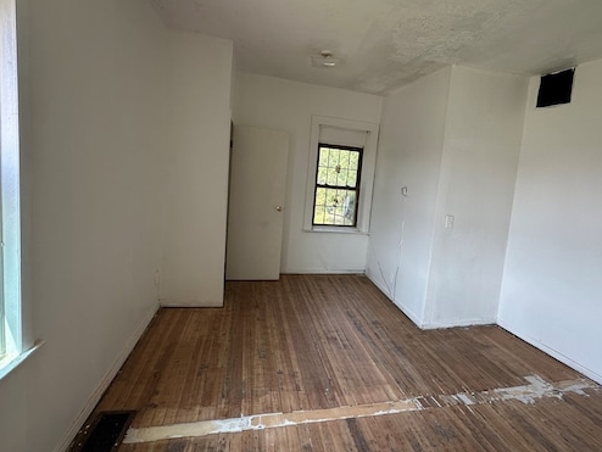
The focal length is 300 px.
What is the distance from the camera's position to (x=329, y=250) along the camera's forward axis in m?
4.24

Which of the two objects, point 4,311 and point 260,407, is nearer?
point 4,311

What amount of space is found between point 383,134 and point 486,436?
130 inches

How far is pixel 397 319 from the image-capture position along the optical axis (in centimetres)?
308

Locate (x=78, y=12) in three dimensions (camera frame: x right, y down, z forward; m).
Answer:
(-0.99, -0.97, 1.36)

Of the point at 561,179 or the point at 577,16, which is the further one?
the point at 561,179

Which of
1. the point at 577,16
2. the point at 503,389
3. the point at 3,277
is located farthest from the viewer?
the point at 503,389

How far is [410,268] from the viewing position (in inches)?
124

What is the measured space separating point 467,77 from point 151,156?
2.83 metres

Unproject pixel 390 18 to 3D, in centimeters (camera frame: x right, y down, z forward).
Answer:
(63, -144, 190)

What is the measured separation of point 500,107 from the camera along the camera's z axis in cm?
262

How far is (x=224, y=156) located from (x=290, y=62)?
122 cm

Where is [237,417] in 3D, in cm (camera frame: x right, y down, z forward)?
(-34, 107, 183)

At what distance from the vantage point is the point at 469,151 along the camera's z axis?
104 inches

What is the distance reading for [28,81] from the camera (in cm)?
113

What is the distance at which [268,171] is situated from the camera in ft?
12.1

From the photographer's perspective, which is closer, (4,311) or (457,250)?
(4,311)

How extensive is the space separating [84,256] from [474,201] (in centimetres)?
305

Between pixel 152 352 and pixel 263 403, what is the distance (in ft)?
3.24

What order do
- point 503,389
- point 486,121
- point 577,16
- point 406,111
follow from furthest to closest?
point 406,111, point 486,121, point 503,389, point 577,16

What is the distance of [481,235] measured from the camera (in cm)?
286

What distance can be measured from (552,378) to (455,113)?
2313 mm

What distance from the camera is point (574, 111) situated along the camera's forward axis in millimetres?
2259
